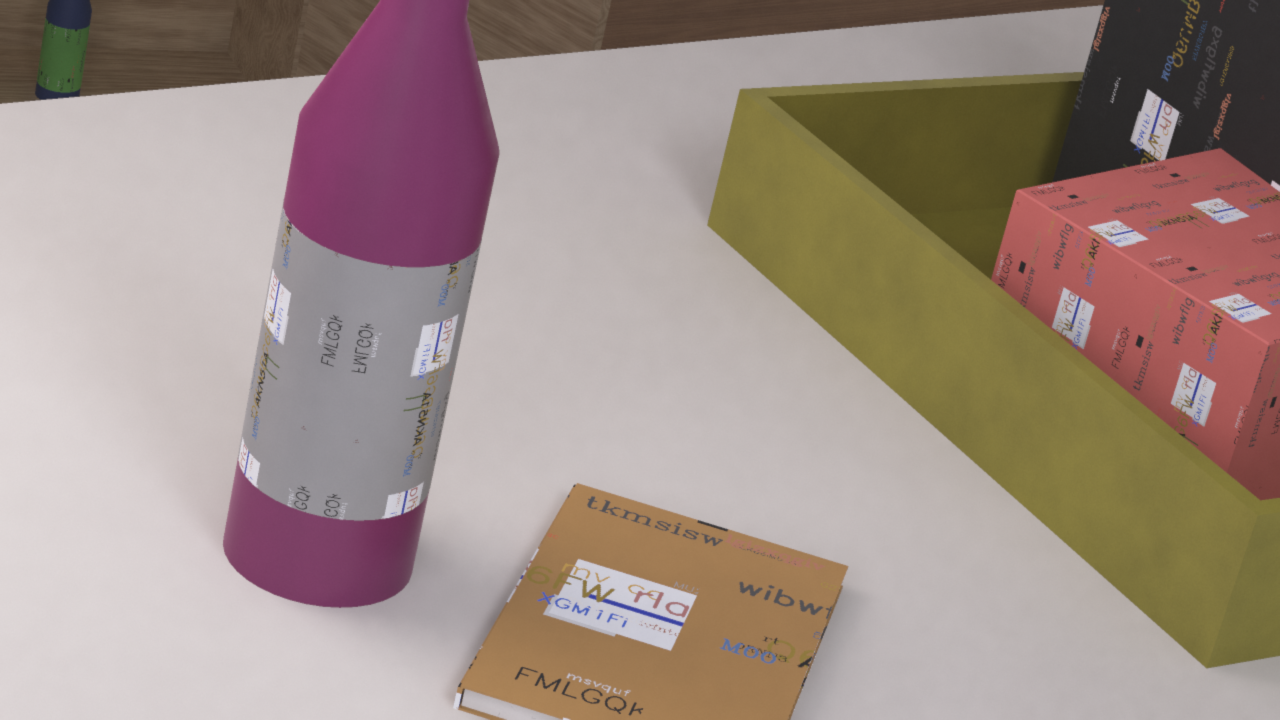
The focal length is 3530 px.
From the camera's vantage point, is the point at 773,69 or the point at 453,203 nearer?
the point at 453,203

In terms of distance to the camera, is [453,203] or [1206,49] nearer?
[453,203]

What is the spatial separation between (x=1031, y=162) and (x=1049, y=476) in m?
0.330

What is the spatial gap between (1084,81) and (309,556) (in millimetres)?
600

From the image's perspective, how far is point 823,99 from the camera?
173.5cm

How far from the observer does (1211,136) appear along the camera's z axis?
5.614 ft

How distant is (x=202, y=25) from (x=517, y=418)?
7.912 ft

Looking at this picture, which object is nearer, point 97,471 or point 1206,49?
point 97,471

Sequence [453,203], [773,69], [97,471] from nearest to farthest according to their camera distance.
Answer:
[453,203], [97,471], [773,69]

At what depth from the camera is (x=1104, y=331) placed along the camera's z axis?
5.201ft

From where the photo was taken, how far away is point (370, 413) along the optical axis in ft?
4.355

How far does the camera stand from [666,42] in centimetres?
422.0

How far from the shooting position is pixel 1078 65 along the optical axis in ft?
6.735

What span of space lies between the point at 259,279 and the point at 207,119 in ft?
0.548

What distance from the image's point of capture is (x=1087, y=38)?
209.6 cm

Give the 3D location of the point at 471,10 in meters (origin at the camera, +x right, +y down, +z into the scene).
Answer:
(-0.168, -0.349, 3.519)

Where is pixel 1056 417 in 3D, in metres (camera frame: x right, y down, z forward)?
(0.181, 0.025, 1.534)

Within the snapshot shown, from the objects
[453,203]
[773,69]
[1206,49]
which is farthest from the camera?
[773,69]

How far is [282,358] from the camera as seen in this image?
1329 millimetres

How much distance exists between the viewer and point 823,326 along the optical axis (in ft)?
5.493

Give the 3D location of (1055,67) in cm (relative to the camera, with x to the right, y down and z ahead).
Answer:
(24.1, -16.9, 204.2)

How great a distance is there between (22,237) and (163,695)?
361 millimetres

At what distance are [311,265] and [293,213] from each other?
2.1 cm
